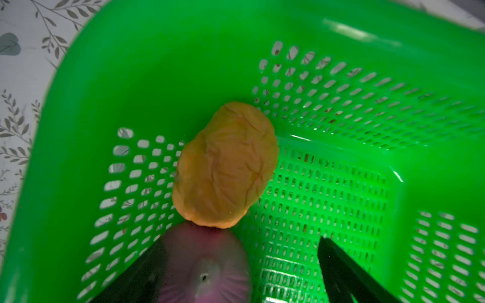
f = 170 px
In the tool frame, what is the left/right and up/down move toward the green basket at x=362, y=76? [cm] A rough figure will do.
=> right: 6 centimetres, up: 8 centimetres
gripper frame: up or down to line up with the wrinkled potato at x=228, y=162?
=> up
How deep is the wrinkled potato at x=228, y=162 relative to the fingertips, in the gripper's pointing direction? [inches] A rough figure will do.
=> 1 inch
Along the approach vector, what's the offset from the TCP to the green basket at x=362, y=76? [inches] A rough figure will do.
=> 1 inch
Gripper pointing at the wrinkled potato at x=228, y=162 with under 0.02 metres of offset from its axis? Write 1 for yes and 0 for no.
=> 0
